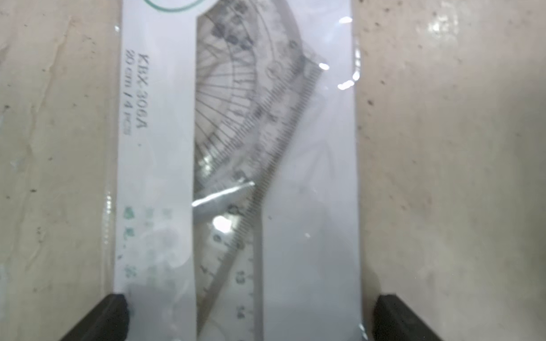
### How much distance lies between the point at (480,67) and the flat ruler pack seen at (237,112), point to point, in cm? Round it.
8 centimeters

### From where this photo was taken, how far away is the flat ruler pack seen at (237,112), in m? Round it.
0.09 meters

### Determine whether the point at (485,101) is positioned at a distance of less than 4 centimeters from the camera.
no

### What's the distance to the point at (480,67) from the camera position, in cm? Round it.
9 centimeters

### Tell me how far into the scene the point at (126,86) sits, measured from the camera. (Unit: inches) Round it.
4 inches

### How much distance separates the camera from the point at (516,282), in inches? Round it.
4 inches

